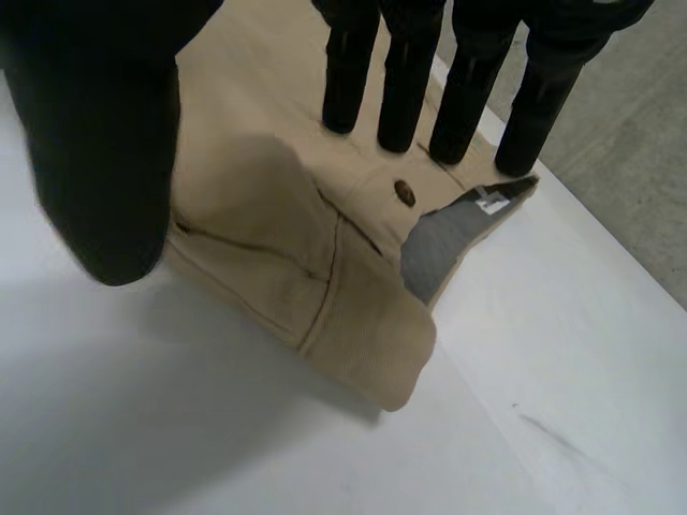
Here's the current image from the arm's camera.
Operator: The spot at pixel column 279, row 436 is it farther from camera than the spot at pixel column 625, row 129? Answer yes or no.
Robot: no
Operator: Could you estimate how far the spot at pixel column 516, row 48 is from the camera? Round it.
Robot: 70 cm
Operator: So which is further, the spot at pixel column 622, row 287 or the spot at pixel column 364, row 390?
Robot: the spot at pixel column 622, row 287
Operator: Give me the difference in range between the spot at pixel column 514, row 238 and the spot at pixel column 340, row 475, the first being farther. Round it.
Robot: 22 cm
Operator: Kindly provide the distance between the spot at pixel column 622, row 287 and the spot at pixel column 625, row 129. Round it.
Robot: 28 cm
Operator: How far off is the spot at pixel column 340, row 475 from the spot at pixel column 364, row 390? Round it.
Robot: 3 cm
